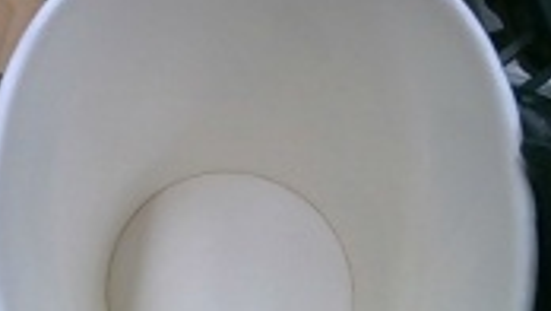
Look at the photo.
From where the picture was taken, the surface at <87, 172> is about 0.10 meters away.
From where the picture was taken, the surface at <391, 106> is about 0.10 meters away.
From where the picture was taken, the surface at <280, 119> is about 0.11 meters away.
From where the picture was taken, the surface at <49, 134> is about 0.09 meters away.
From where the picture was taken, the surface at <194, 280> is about 0.12 meters away.
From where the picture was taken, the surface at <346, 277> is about 0.12 meters away.
